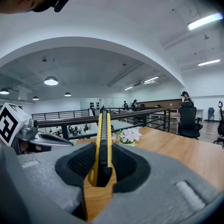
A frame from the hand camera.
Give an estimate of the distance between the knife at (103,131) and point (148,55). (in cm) 193.9 cm.
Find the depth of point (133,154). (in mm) 67 mm.
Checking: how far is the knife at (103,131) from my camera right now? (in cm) 12.7 cm.
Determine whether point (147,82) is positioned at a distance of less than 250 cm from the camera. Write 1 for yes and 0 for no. 0
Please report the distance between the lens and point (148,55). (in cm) 118.5 cm.
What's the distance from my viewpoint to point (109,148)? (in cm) 10.7 cm.
